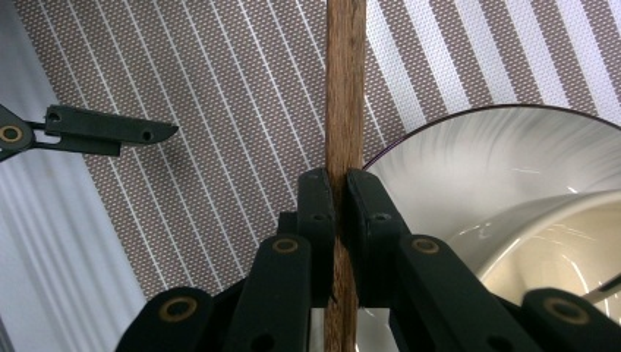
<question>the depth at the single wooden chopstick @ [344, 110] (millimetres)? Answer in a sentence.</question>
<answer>The z-distance from the camera to the single wooden chopstick @ [344, 110] is 94 millimetres.</answer>
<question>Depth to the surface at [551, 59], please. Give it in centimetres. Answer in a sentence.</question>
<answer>From the viewpoint of this photo, the surface at [551, 59] is 15.5 centimetres away.</answer>
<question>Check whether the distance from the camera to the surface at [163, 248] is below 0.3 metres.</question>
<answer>yes</answer>
